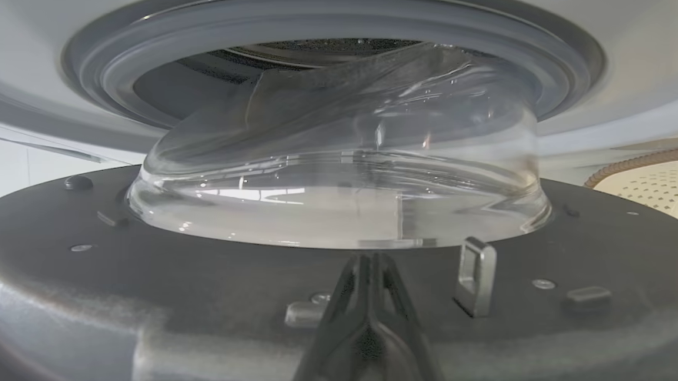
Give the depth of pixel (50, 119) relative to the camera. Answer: 26.4 cm
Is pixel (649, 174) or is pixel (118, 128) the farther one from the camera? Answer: pixel (649, 174)
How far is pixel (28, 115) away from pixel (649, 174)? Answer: 57.8 cm
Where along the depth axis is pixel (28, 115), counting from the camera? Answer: 25.3 cm
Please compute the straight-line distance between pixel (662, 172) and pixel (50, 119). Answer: 57.2 cm
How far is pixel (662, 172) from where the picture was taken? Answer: 40.3 cm
